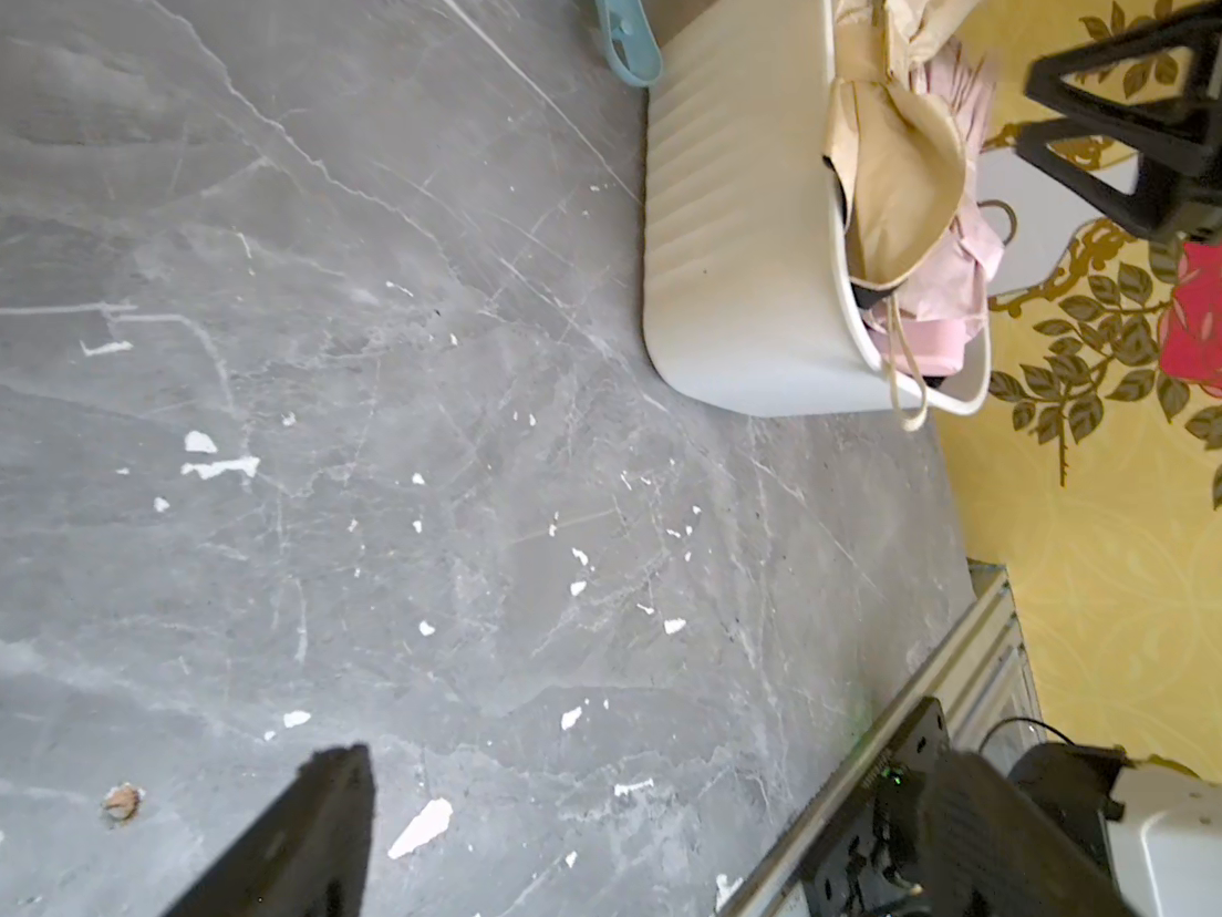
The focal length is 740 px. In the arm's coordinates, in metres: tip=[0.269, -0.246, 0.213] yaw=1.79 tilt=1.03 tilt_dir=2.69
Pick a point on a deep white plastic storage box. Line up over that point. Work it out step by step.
Deep white plastic storage box: at (755, 329)
Where the gripper would land: (171, 675)
Gap right in the picture ~ 0.200 m
Gap up in the picture ~ 0.135 m
Picture right, in the arm's axes = (cos(yaw), sin(yaw)) = (cos(1.79), sin(1.79)) = (-0.217, 0.976)
Picture up, in the arm's axes = (-sin(yaw), cos(yaw)) = (-0.976, -0.217)
Move = gap right * picture right + gap up * picture up = 0.200 * (-0.217, 0.976) + 0.135 * (-0.976, -0.217) = (-0.175, 0.166) m
Target = tip + move = (0.269, -0.246) + (-0.175, 0.166) = (0.094, -0.080) m
Distance to move = sqrt((-0.175)**2 + 0.166**2) = 0.241 m
Already lined up (within 0.02 m)? 0.241 >= 0.02, so no
